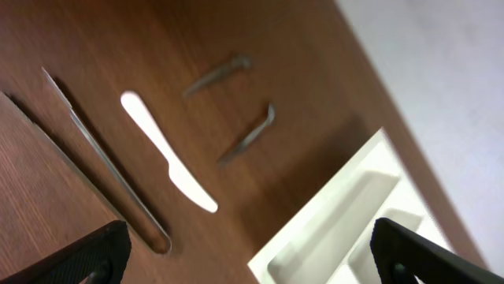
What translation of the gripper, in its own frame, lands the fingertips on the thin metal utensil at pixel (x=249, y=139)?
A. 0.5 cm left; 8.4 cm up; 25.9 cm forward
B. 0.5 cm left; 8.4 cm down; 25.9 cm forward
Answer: B. 0.5 cm left; 8.4 cm down; 25.9 cm forward
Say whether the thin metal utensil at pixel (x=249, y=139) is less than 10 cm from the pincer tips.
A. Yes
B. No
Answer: B. No
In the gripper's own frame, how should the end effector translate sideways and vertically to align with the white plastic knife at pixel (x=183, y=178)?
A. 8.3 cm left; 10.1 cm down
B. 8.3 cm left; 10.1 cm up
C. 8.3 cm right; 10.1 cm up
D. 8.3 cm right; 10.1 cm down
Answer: A. 8.3 cm left; 10.1 cm down
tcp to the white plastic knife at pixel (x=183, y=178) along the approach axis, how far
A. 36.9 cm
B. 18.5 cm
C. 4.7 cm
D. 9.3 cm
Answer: B. 18.5 cm
